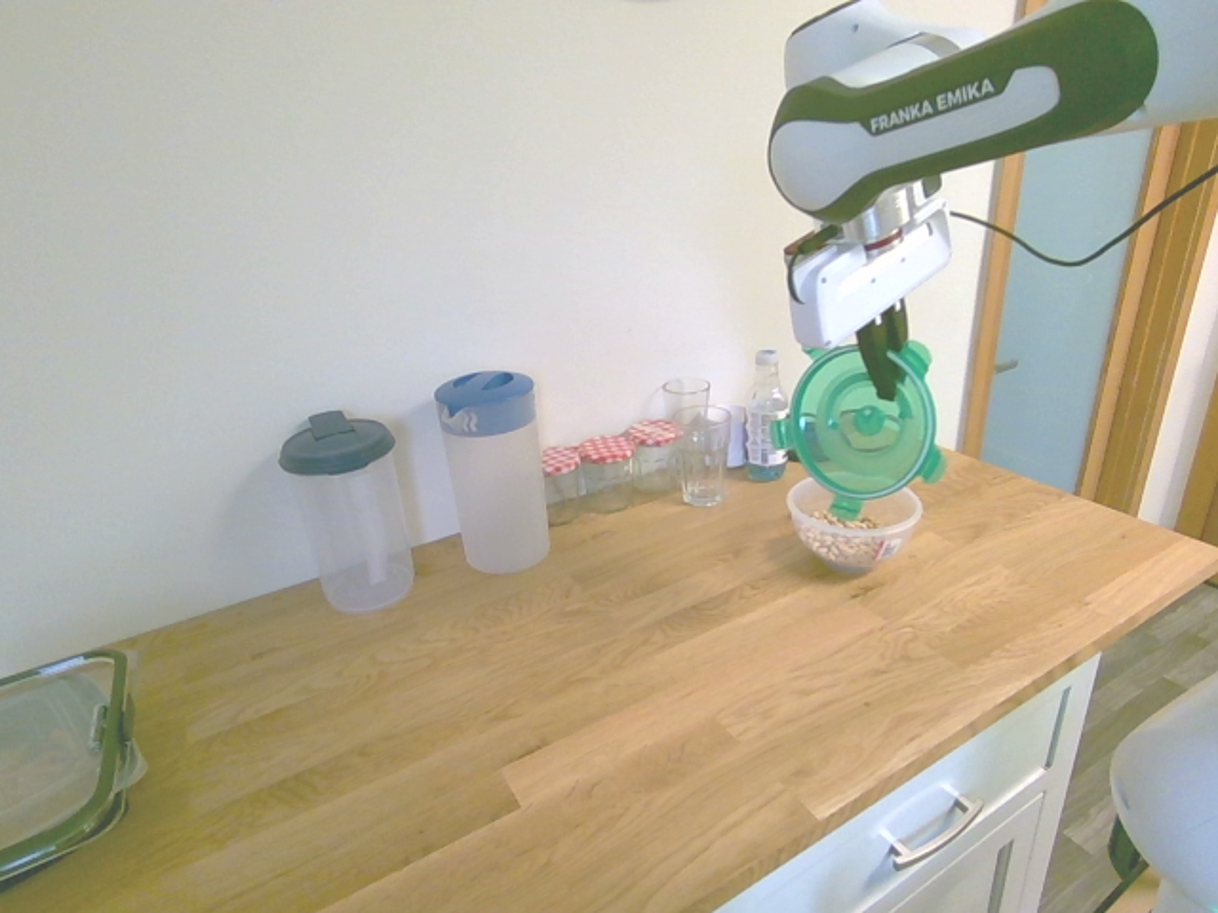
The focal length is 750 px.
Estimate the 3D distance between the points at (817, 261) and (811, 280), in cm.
1.9
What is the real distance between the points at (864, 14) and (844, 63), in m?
0.035
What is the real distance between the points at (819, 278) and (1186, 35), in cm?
31.6
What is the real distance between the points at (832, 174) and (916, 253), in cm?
24.0
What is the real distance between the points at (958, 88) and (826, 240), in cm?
24.1
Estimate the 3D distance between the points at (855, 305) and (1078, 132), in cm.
29.2
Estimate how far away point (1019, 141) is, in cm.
41.2
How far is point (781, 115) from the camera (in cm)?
53.4
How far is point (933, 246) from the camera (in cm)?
71.8
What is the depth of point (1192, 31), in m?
0.347
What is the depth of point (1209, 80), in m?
0.356
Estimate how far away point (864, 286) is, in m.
0.681
